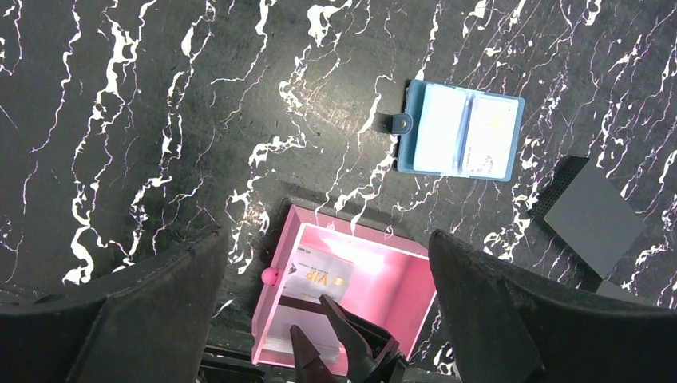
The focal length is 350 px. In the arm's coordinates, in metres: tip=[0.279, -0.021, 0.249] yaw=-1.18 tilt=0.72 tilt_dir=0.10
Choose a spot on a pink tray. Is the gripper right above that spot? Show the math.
Pink tray: at (389, 297)
Spot straight below the gripper: (275, 169)
Error right in the picture ~ 0.137 m
Error up in the picture ~ -0.164 m
Picture right, in the arm's axes = (cos(yaw), sin(yaw)) = (cos(-1.18), sin(-1.18)) = (0.381, -0.925)
Picture up, in the arm's axes = (-sin(yaw), cos(yaw)) = (0.925, 0.381)
Move = error right * picture right + error up * picture up = 0.137 * (0.381, -0.925) + (-0.164) * (0.925, 0.381) = (-0.100, -0.189) m
Goal = tip + move = (0.279, -0.021) + (-0.100, -0.189) = (0.179, -0.210) m
Length of the move = sqrt((-0.100)**2 + (-0.189)**2) = 0.214 m
Lined up (within 0.02 m)? 0.214 >= 0.02, so no
